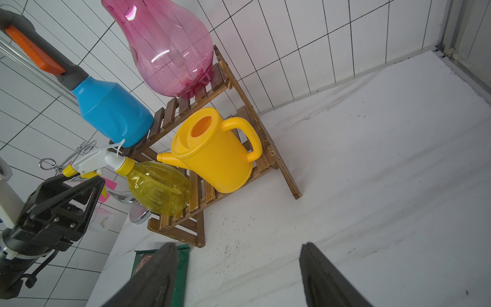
For the TCP to aim directly at the pink sprayer, the required in-plane correction is 10.6 cm left and 11.9 cm up.
Along the gripper's pointing direction, the pink sprayer lies ahead of the fingertips by 23.4 cm.
The camera's distance to the yellow watering can comes out to 24.5 cm.
In this image, the yellow watering can sits on the gripper's left.
